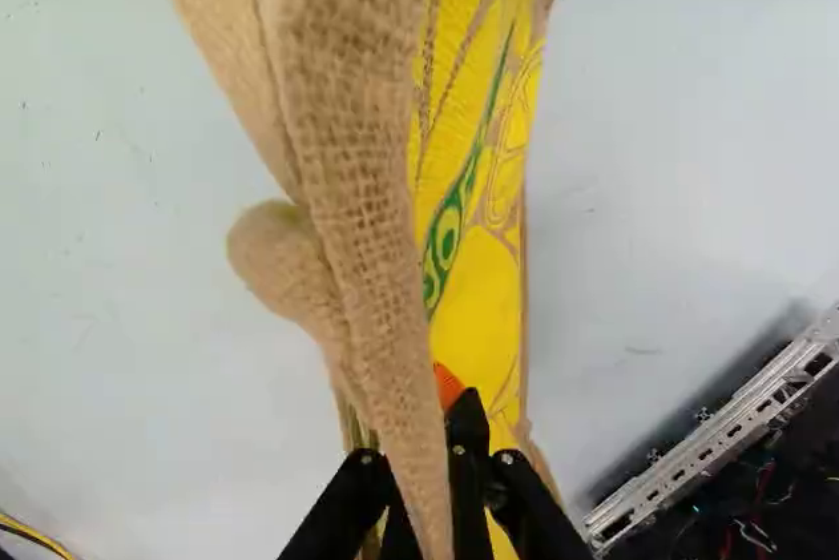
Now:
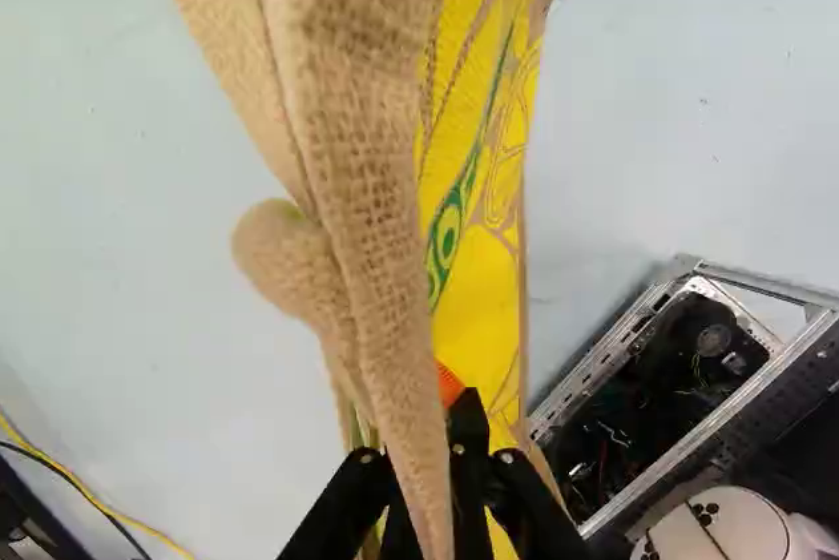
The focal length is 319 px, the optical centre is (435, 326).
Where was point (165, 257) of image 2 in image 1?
[143, 305]
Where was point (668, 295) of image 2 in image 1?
[827, 357]
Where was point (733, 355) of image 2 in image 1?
out of view
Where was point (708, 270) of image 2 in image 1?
out of view
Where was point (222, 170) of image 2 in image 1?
[216, 188]
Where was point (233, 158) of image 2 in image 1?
[231, 171]
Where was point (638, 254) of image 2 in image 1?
[780, 295]
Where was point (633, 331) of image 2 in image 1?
[776, 399]
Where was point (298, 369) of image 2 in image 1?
[326, 437]
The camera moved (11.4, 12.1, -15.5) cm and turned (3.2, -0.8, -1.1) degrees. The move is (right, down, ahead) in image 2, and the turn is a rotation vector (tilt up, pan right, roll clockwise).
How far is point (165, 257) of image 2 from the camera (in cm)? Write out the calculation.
Match in image 1: (143, 305)
Lens distortion: small
With the camera's turn undone = (143, 305) rotated by (-3.2, 0.8, 1.1) degrees = (152, 318)
Parallax in y = 318 - 257 = 61 px
Pixels from centre = 318 - 326 = -8 px
Depth = (focal length · move down - pixels from centre · move ahead) / parallax = (319 · 12.1 - (-8) · (-15.5)) / 61 = (3859.9 - 124) / 61 = 3735.9 / 61 = 61.2 cm
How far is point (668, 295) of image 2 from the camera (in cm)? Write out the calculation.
Match in image 1: (827, 357)
Lens distortion: too large to triangulate
Estimated depth ≈ 53.5 cm
